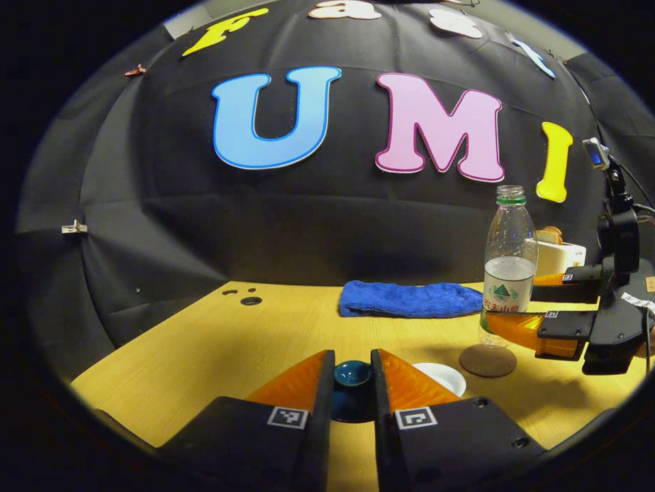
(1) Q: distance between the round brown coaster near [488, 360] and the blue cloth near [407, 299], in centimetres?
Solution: ~28.4 cm
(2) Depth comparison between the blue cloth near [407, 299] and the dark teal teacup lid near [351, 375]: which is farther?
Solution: the blue cloth
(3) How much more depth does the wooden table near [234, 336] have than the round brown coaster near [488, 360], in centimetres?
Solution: ~14.3 cm
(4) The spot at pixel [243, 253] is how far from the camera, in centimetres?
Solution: ~61.5 cm
